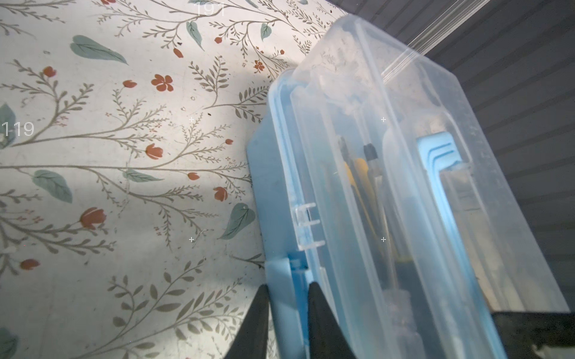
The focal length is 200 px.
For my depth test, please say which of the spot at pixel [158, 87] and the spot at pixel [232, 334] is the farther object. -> the spot at pixel [158, 87]
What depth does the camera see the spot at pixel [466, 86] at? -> 52.2 centimetres
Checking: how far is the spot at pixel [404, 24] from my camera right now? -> 53.1 centimetres
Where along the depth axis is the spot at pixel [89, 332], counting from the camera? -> 10.7 centimetres
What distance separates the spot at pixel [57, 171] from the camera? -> 12.0 centimetres
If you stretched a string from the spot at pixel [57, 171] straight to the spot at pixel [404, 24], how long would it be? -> 71.5 centimetres
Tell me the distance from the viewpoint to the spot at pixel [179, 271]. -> 13.5 centimetres
